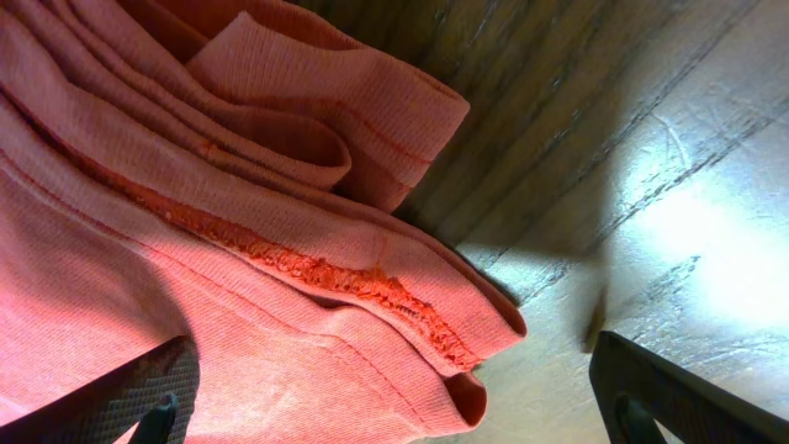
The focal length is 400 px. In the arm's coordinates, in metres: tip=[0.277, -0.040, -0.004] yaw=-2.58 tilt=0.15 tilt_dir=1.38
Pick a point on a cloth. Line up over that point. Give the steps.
Cloth: at (223, 137)
Spot straight below the gripper: (390, 363)
Gap right in the image ≈ -0.023 m
Gap up in the image ≈ 0.059 m
Image right, in the arm's axes = (cos(yaw), sin(yaw)) = (cos(-2.58), sin(-2.58)) = (-0.846, -0.533)
Image up, in the arm's axes = (-sin(yaw), cos(yaw)) = (0.533, -0.846)
Move = gap right * image right + gap up * image up = -0.023 * (-0.846, -0.533) + 0.059 * (0.533, -0.846) = (0.051, -0.038) m
Goal = tip + move = (0.277, -0.040) + (0.051, -0.038) = (0.328, -0.078) m
Length of the move = sqrt(0.051^2 + (-0.038)^2) = 0.064 m
Lined up to begin with (within 0.02 m)? 0.064 >= 0.02, so no
